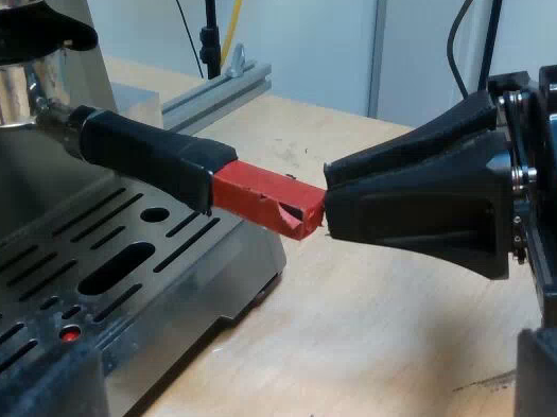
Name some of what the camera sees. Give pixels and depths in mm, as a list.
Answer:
- holder [49, 115]: 312 mm
- tabletop [367, 353]: 392 mm

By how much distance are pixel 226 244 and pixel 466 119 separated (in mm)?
181

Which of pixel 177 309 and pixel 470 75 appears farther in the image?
pixel 470 75

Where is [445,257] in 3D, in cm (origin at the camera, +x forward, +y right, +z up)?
(25.8, 6.7, -2.0)

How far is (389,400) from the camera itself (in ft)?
1.182

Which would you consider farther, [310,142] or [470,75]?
[470,75]

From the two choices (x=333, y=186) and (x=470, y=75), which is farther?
(x=470, y=75)

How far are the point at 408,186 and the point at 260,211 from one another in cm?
6.1

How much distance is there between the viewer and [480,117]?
0.845 feet

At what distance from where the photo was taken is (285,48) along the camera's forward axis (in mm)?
1330

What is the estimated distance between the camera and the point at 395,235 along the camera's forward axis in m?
0.256

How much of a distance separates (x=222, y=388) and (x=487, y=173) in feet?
0.690

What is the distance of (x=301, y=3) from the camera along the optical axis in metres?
1.273

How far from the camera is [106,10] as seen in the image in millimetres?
1327

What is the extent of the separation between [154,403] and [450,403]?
6.57 inches

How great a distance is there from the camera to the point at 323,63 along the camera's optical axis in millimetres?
1318

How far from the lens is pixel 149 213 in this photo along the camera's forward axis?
0.429 meters

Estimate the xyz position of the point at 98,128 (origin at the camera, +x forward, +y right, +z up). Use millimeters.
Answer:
(306, -84, 37)
